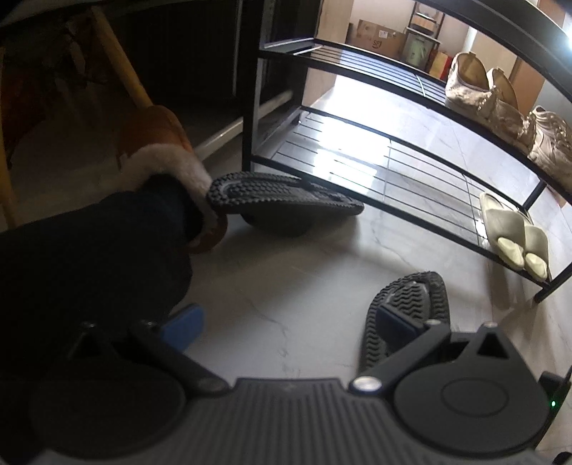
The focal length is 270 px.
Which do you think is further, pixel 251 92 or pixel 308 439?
pixel 251 92

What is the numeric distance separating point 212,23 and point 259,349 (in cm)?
63.4

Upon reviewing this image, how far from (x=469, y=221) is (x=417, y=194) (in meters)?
0.162

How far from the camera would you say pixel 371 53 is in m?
0.482

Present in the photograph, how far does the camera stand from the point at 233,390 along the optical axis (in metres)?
0.057

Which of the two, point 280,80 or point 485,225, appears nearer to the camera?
point 485,225

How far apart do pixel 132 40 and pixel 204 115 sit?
14.03 inches

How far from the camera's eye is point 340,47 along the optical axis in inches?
19.50

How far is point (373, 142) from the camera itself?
0.694m

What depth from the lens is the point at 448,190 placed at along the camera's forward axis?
0.615 metres

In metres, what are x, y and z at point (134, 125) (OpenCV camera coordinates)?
(-0.238, -0.185, 0.334)

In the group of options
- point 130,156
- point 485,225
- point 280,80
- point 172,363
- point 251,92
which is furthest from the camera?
point 280,80

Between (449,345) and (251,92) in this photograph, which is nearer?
(449,345)

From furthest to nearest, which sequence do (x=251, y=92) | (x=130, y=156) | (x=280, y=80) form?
(x=280, y=80), (x=251, y=92), (x=130, y=156)

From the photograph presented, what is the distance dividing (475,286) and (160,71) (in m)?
0.898

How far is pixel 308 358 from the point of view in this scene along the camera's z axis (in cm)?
32.2

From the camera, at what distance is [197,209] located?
35.8 cm

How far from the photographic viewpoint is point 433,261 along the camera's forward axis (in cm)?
45.6

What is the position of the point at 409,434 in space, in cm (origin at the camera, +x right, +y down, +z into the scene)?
(2.6, 4.0, 4.0)

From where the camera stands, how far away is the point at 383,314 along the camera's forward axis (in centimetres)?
12.8

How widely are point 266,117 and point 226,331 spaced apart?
531 millimetres

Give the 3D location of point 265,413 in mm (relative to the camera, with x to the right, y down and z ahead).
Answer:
(-5, 37, 49)

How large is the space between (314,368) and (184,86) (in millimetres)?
679
